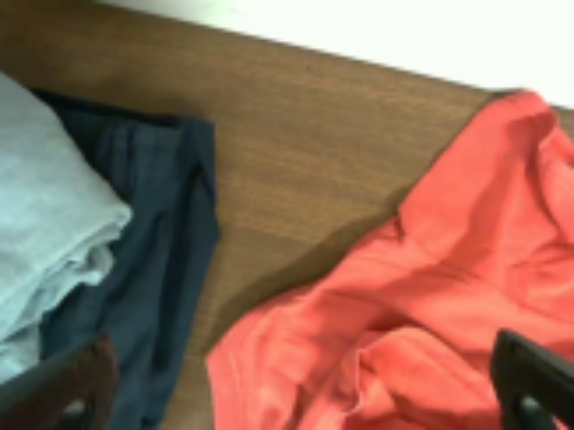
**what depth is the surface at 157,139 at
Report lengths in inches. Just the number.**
9.7

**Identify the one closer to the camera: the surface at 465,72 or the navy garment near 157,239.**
navy garment near 157,239

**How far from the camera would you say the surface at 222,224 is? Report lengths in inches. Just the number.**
11.4

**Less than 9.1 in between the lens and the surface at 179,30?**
no

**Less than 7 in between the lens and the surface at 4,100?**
no

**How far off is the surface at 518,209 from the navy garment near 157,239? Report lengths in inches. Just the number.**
10.2

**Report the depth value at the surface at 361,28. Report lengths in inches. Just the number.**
11.9

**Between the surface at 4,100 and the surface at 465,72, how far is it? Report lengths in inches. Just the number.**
12.3

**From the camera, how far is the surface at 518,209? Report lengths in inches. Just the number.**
11.1

